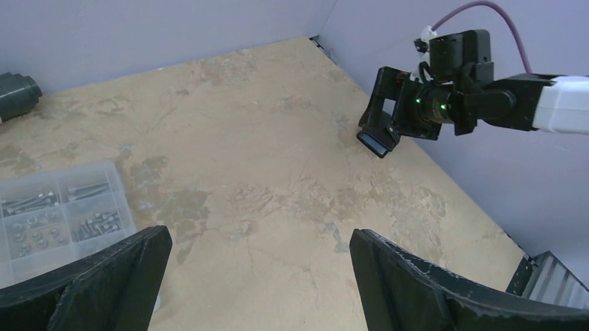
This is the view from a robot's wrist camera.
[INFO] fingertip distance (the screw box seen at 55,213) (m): 0.33
